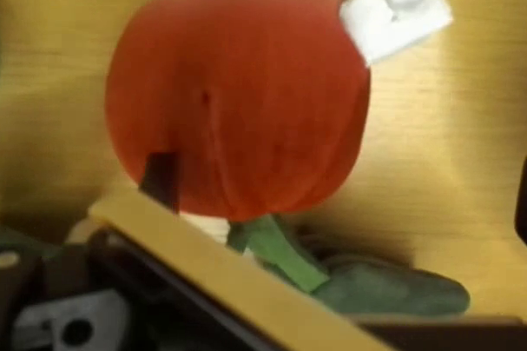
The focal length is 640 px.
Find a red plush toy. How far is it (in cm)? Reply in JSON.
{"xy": [238, 88], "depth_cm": 15.5}
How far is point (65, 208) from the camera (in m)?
0.236
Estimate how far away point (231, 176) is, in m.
0.160
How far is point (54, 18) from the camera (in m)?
0.211
